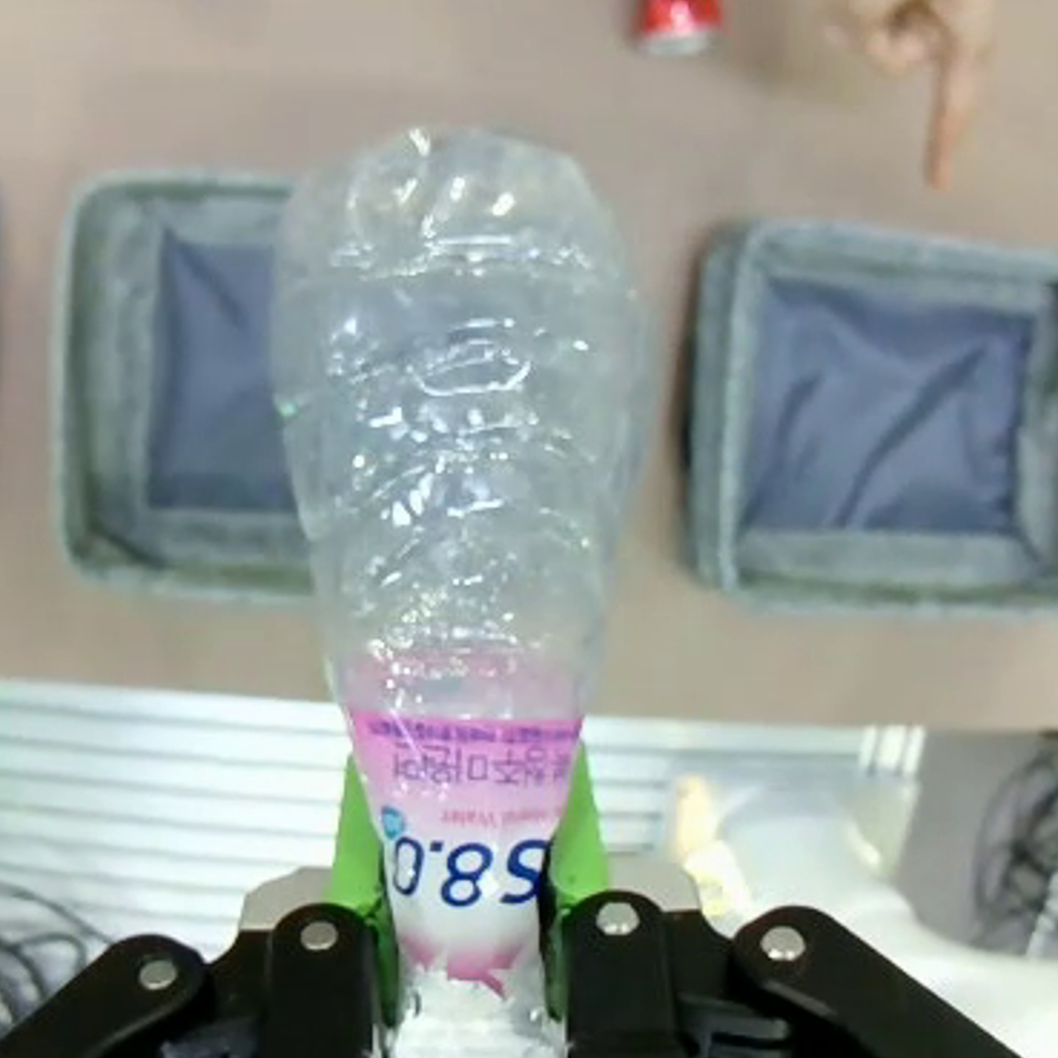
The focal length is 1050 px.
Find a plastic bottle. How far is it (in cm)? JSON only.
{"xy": [463, 331], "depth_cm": 12.4}
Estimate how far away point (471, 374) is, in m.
0.124
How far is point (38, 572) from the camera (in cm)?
61.7
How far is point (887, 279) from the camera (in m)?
0.603
